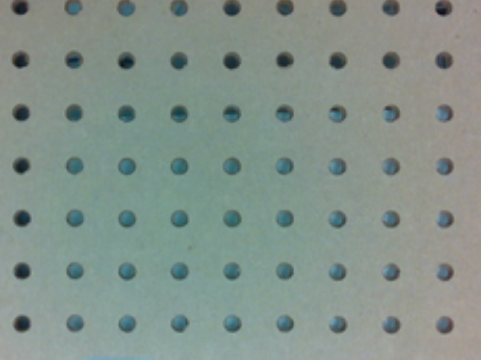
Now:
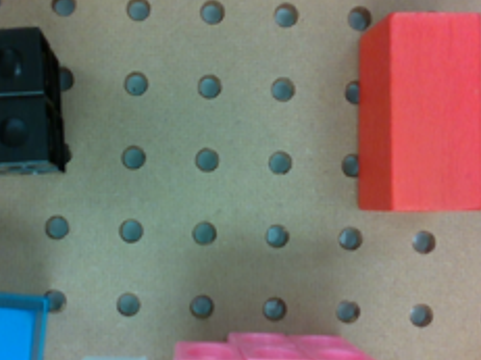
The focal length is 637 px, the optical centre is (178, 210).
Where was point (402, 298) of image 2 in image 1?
out of view
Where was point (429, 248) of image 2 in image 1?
out of view
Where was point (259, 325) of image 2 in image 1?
out of view
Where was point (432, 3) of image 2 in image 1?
out of view
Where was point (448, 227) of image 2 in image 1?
out of view
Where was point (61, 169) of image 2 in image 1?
out of view
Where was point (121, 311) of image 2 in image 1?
out of view
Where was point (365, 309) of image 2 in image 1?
out of view
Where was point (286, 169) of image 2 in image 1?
out of view
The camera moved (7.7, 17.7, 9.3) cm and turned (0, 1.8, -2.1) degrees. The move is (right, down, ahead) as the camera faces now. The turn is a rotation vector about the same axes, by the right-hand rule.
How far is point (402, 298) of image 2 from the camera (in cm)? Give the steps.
Same point in image 1: out of view, so can't triangulate
Depth by eye ≈ 22.3 cm
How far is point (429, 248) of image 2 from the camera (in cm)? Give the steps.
Same point in image 1: out of view, so can't triangulate
Depth by eye ≈ 22.5 cm
